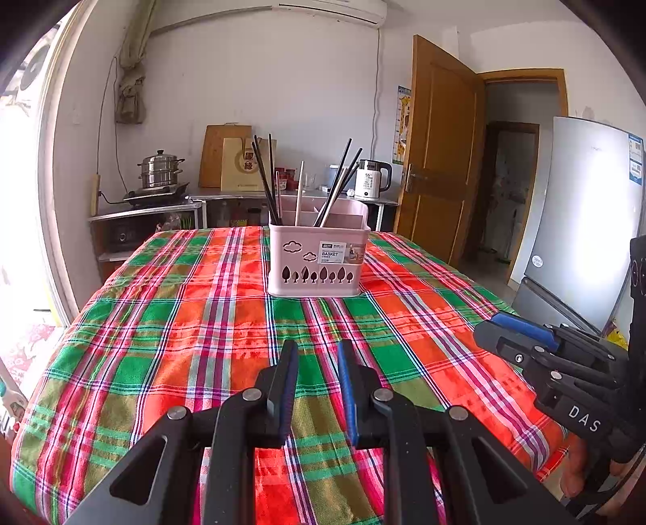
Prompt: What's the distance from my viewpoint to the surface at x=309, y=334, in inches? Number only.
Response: 11.9

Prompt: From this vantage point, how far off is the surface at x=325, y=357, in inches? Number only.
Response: 10.6

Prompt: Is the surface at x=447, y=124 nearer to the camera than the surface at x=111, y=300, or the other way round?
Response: surface at x=111, y=300

